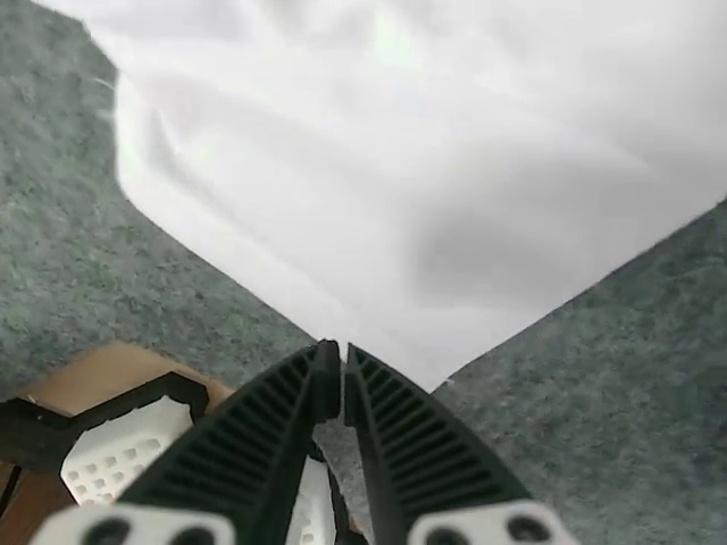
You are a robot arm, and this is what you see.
Point (582,469) sits 177 millimeters from the camera.
Point (18,110) lies at a distance from point (607,84) of about 144 millimeters.
Between point (477,229) and point (540,475), the greater distance from the camera belongs to point (540,475).
The estimated depth of point (613,120) from the camera is 117 millimeters.
Point (607,156) lies at roughly 121 millimeters from the camera.
Along the camera's viewing axis, point (18,110) is 132 millimeters out.
The vector from point (477,229) to point (540,475) has a length of 100 millimeters.
